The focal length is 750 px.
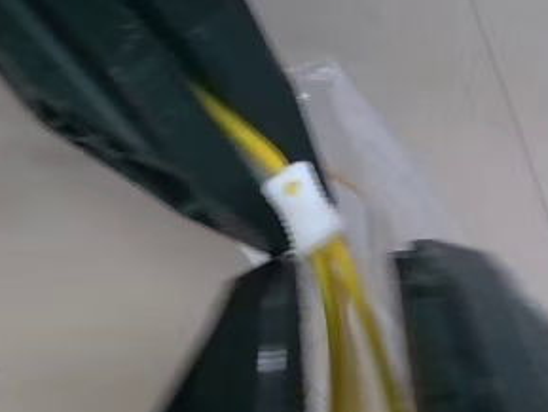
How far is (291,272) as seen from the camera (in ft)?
0.30

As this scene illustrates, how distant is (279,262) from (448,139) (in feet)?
0.59

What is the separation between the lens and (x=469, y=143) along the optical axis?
0.879ft

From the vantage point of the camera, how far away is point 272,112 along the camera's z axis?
4.39 inches

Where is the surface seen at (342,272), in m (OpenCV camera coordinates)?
(0.009, 0.009, 0.100)

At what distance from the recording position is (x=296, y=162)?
112 mm

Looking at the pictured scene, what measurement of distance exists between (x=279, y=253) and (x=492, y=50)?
22.7cm

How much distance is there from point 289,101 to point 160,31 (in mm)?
22

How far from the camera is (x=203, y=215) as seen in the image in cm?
11.0

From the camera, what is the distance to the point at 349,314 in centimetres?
9.7

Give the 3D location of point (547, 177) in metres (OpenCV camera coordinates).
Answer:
(0.103, -0.011, 0.279)

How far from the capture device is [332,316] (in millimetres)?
91

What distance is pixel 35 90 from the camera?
10.6 cm

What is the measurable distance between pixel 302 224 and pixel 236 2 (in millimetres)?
35

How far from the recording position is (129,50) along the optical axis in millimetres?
106

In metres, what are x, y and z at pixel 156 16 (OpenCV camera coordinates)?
(-0.017, -0.028, 0.110)
